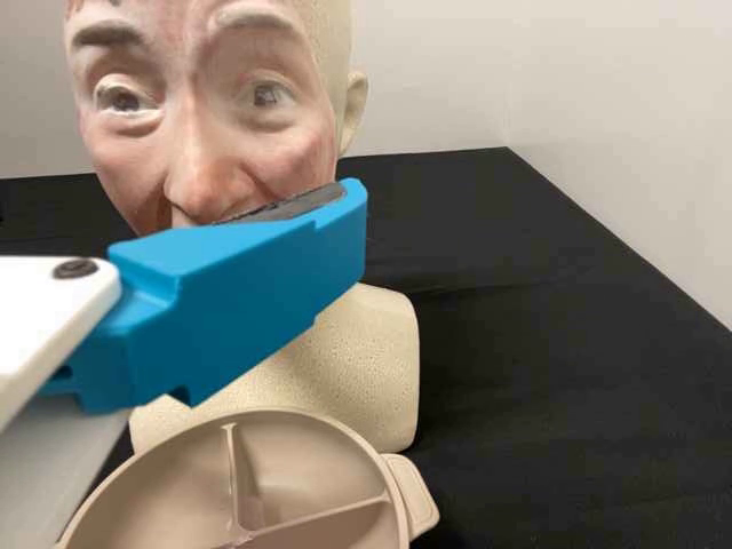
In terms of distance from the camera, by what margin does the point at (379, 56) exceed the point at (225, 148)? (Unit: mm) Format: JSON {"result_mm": 639}
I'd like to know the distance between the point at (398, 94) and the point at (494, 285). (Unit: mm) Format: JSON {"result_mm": 490}
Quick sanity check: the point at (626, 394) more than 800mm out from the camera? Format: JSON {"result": false}
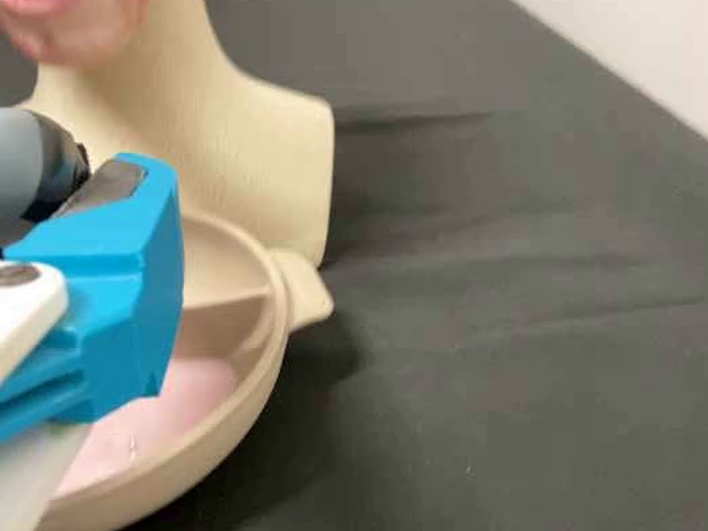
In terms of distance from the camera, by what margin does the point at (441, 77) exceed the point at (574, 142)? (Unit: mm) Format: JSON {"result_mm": 116}
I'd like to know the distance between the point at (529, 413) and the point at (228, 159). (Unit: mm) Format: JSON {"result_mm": 195}
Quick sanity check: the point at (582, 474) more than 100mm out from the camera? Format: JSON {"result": true}
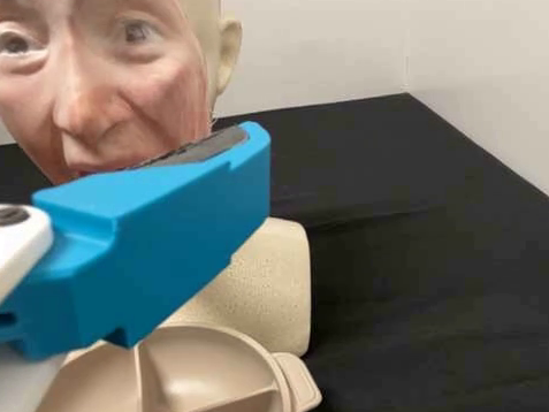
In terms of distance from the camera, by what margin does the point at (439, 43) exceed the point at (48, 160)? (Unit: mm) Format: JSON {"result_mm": 490}
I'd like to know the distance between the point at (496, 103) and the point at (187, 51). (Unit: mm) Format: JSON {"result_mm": 481}
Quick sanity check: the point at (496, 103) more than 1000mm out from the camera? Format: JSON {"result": false}
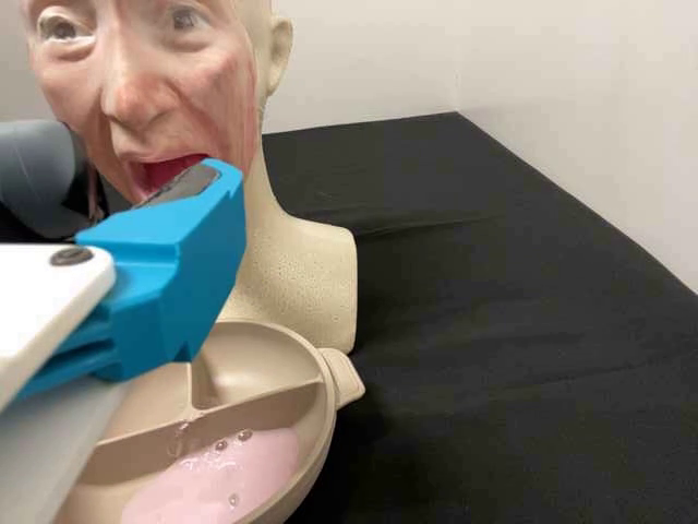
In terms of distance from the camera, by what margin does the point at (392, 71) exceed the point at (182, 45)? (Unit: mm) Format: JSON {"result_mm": 667}
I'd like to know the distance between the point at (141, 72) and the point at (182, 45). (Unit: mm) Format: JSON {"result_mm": 25}
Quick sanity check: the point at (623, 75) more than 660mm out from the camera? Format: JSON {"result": false}
